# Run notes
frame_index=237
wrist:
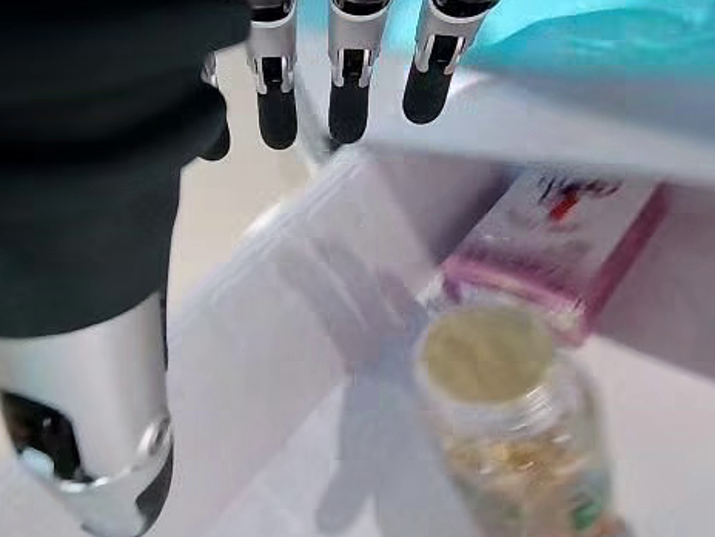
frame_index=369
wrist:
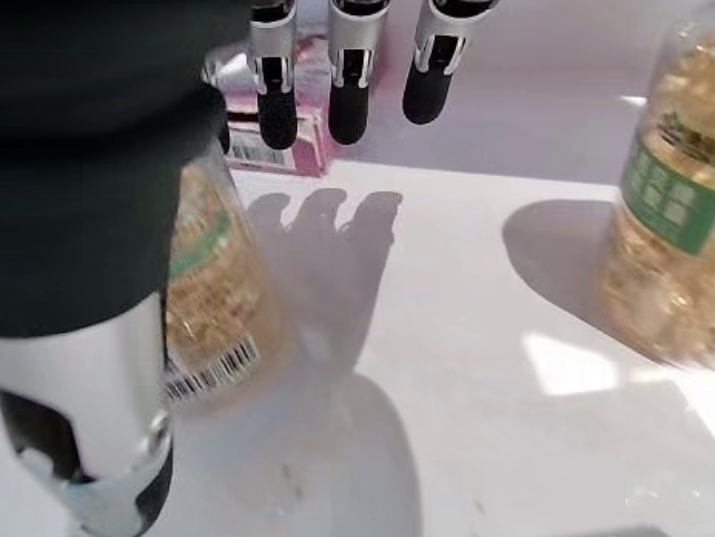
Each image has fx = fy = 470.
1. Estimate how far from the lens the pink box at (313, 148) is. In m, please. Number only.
0.210
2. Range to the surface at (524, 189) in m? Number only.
0.200
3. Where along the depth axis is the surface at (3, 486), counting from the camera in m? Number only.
0.142
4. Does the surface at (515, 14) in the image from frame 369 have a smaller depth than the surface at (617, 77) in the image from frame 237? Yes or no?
No.
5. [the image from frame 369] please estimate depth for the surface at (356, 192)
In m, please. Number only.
0.212
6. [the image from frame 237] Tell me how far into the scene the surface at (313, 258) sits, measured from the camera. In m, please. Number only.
0.209
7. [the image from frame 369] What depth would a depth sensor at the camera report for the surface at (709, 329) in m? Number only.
0.126
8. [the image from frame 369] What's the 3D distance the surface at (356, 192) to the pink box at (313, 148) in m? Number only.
0.028
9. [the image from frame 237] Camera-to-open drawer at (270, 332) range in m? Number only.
0.208
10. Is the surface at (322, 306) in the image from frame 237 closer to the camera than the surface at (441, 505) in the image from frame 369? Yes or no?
No.
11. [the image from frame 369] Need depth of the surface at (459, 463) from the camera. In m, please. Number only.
0.127
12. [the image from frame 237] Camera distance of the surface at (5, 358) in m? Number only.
0.053
